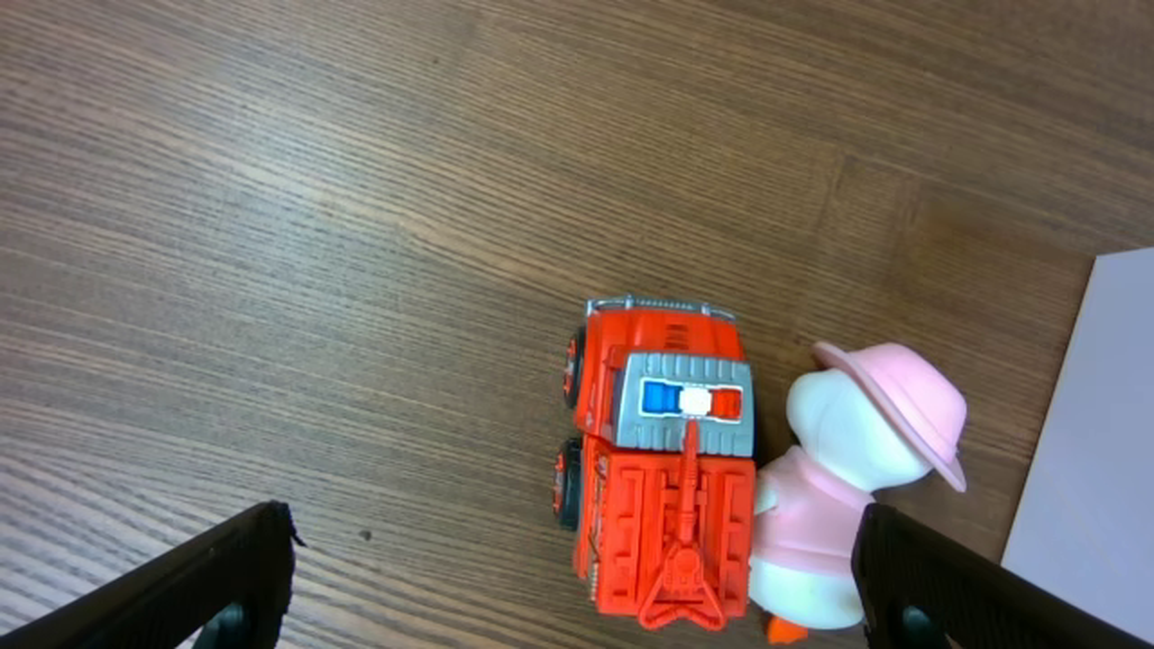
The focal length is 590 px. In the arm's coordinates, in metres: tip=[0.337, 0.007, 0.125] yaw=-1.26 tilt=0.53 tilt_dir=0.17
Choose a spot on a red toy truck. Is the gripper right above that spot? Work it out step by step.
Red toy truck: at (655, 467)
Where the gripper would land: (548, 434)
Offset right in the image ≈ 0.029 m
Offset up in the image ≈ -0.002 m
Image right, in the arm's axes = (cos(yaw), sin(yaw)) = (cos(-1.26), sin(-1.26)) = (0.306, -0.952)
Image up, in the arm's axes = (-sin(yaw), cos(yaw)) = (0.952, 0.306)
Move = offset right × image right + offset up × image up = 0.029 × (0.306, -0.952) + (-0.002) × (0.952, 0.306) = (0.007, -0.028) m
New position = tip + move = (0.337, 0.007) + (0.007, -0.028) = (0.344, -0.021) m
Length of the move = √(0.007² + (-0.028)²) = 0.029 m
Lined up (within 0.02 m)? 0.029 ≥ 0.02, so no
